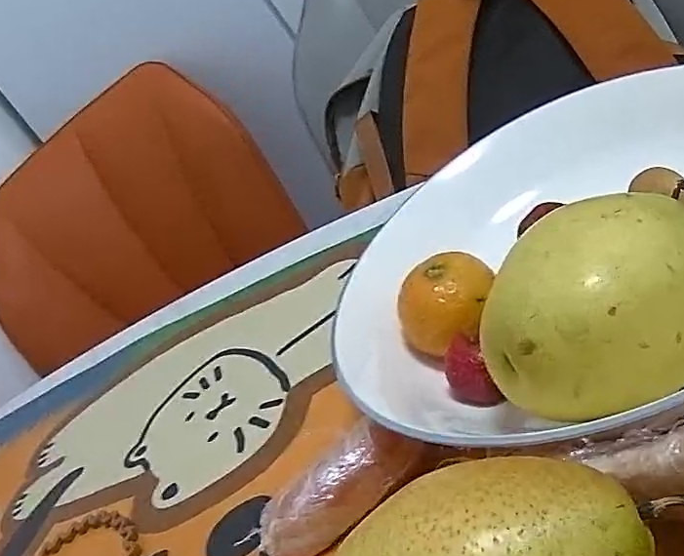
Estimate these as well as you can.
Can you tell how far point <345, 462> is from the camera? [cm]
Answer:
About 23.7 cm
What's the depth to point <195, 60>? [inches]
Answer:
About 41.6 in
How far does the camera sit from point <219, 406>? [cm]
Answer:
About 37.3 cm
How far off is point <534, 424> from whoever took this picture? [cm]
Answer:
About 18.9 cm
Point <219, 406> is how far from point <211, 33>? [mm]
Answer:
About 798 mm
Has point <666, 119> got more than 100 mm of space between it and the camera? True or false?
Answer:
True
